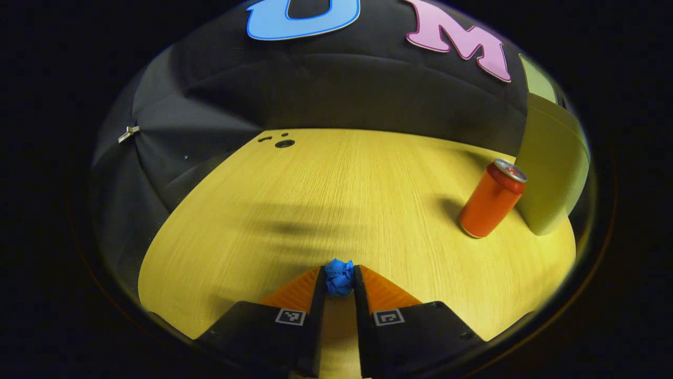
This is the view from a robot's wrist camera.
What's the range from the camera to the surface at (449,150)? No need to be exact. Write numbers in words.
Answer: Three hundred eighty-eight millimetres
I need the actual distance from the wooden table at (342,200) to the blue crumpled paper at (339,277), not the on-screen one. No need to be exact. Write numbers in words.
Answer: One hundred thirty-five millimetres
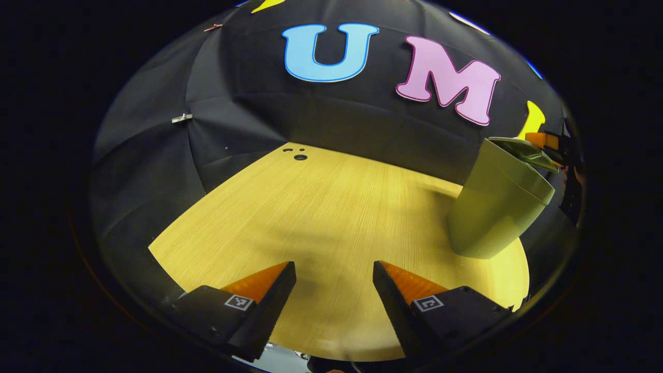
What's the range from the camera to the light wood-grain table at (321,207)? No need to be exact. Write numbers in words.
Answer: Four hundred seventeen millimetres
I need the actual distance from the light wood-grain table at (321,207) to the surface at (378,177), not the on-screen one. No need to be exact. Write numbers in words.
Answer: Two hundred seventy-six millimetres
